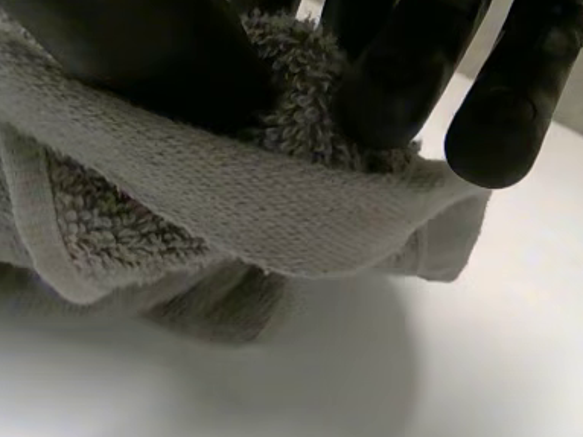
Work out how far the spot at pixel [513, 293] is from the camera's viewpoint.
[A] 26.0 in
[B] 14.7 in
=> B
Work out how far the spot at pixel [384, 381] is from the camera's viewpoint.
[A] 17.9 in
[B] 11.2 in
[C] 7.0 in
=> B
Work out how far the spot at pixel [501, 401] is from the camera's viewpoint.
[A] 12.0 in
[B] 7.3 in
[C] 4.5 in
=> A
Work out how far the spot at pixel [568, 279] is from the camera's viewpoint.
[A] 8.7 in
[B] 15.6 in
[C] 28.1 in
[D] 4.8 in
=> B
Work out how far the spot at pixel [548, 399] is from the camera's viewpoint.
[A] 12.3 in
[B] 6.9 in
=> A
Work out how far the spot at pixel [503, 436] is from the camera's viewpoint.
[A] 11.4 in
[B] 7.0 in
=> A
